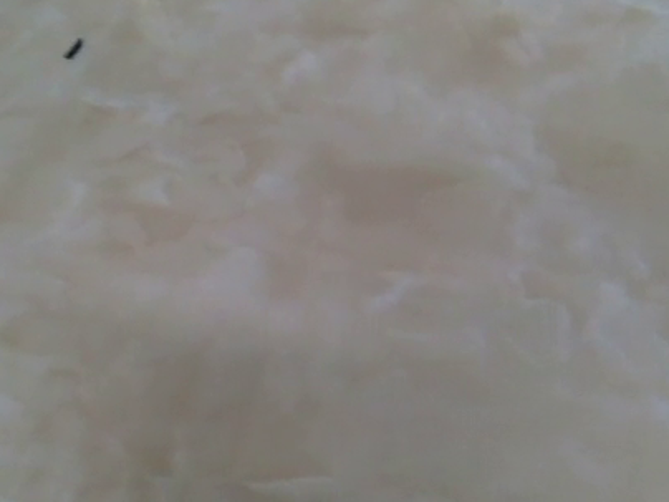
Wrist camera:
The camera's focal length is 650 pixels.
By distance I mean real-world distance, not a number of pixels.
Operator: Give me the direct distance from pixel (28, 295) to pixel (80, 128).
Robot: 7.3 centimeters
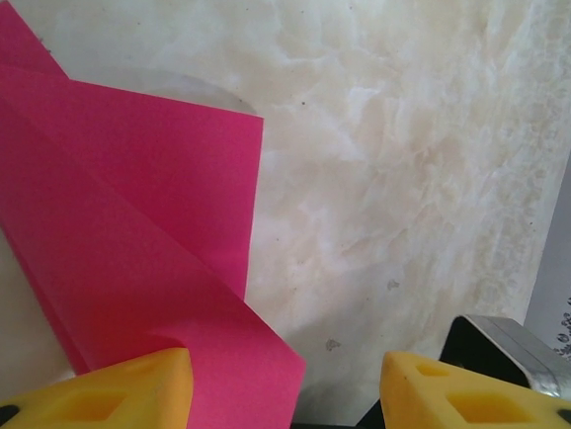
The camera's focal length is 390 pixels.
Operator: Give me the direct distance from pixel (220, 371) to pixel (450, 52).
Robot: 18.8 centimeters
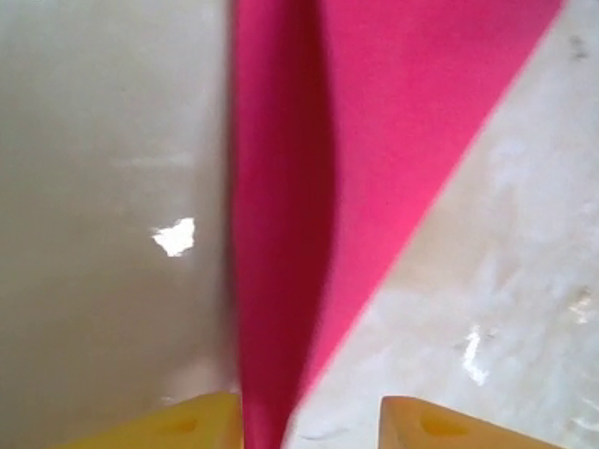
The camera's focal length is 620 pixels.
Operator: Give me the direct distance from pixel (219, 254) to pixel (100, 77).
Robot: 3.4 centimeters
